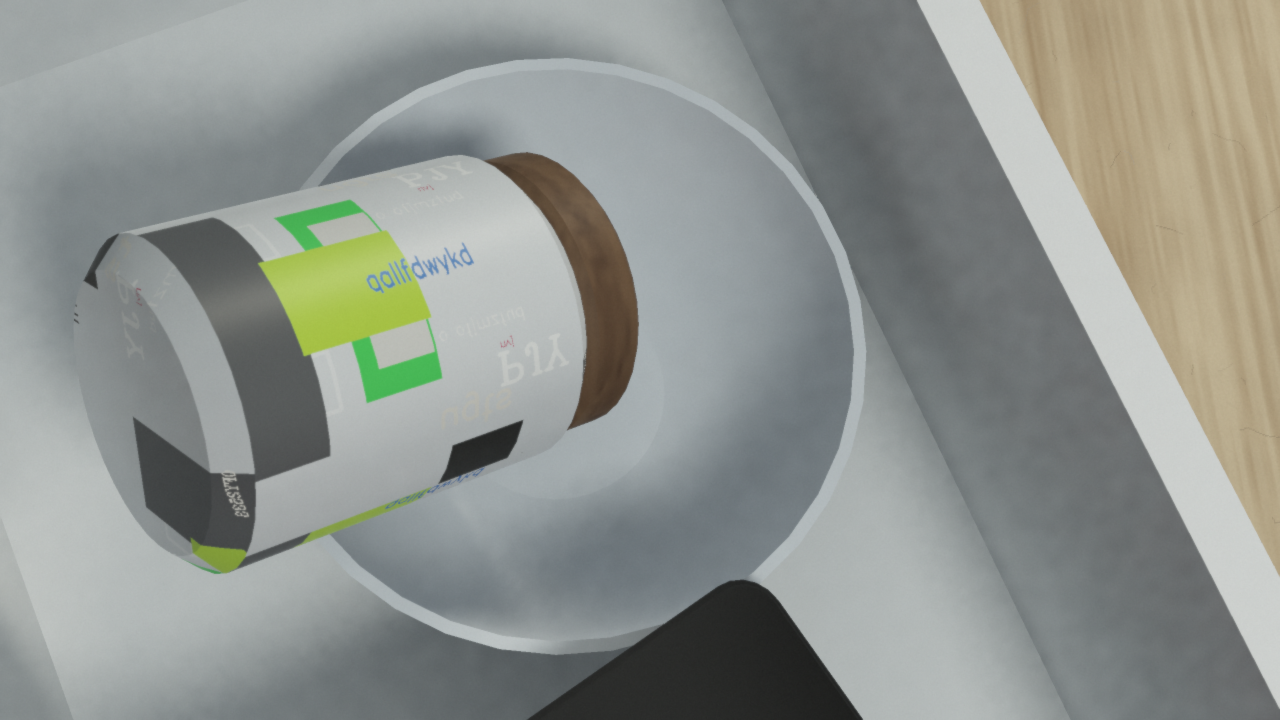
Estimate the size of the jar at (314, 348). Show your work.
True size ≈ 12.0 cm
Edge pixels: (93, 433), (617, 234)
Size in pixels = √((617 − 93)² + (433 − 234)²) = 561 px
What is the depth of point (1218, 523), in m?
0.33
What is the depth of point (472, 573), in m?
0.41
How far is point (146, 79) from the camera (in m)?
0.46
